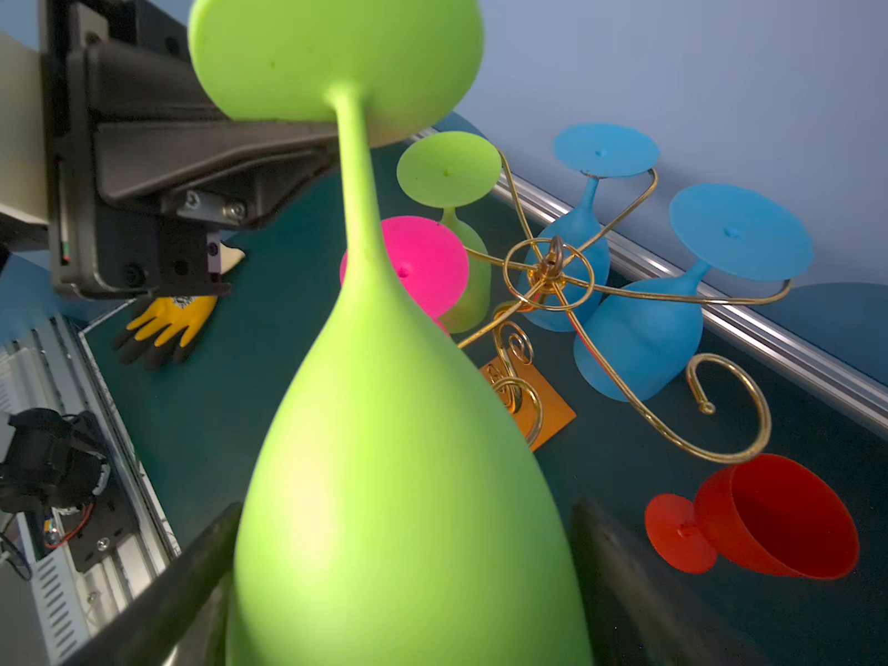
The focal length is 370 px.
Which side would I find the red cup located at column 767, row 516 on relative to my fingers, left or right? Answer in JSON.
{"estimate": "right"}
Please tell me the depth of the red cup located at column 767, row 516 as seen from the camera. [centimetres] Answer in JSON.
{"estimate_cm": 34.7}
